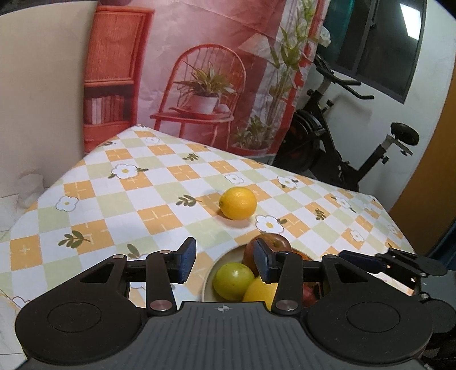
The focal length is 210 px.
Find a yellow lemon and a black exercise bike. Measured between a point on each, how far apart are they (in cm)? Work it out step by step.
Yellow lemon: pixel (238, 203), depth ≈ 33.8 cm
Black exercise bike: pixel (325, 127), depth ≈ 128.2 cm
Difference in the image plane ≈ 80.6 cm
Depth difference = 128.2 − 33.8 = 94.4 cm
Total distance = √(difference in the image plane² + depth difference²) = √(80.6² + 94.4²) = 124.1 cm
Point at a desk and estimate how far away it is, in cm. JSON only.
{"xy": [160, 199], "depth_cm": 35.6}
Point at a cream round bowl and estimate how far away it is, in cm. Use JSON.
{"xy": [209, 280], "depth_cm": 23.1}
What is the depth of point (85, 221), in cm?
26.5
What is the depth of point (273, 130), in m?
1.322
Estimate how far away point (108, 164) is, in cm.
39.5
